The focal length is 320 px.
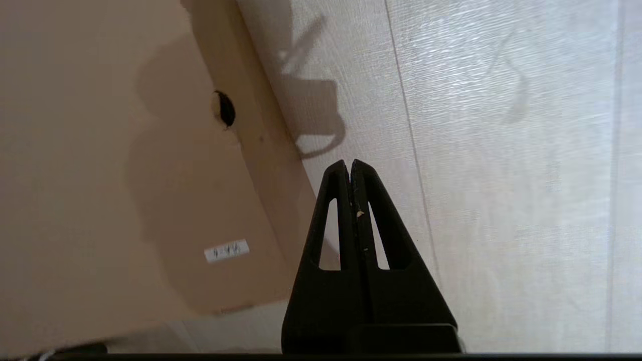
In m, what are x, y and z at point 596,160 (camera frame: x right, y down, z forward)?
(0.306, -0.025, 0.358)

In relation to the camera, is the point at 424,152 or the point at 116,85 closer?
the point at 116,85

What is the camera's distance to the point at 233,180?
237 millimetres

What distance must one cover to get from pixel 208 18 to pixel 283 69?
0.119 meters

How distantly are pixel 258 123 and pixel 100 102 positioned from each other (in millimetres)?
116

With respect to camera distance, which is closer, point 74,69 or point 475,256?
point 74,69

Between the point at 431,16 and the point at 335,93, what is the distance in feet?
0.392

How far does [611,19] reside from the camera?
0.992ft

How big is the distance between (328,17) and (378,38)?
0.179ft

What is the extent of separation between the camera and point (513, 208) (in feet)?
1.278

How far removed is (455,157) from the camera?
0.370 m

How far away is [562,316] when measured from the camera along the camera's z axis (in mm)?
448

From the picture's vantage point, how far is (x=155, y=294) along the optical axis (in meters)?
0.281

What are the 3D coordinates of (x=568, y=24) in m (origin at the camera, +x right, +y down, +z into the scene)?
(0.236, -0.152, 0.307)

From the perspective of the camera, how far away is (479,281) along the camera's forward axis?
1.432ft

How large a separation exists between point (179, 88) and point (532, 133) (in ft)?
1.162

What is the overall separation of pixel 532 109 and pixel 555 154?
63mm

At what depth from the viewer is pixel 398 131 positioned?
0.364m

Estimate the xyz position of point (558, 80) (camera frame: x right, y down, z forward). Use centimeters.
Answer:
(24.2, -10.5, 32.8)

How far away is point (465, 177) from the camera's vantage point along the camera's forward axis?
379 millimetres
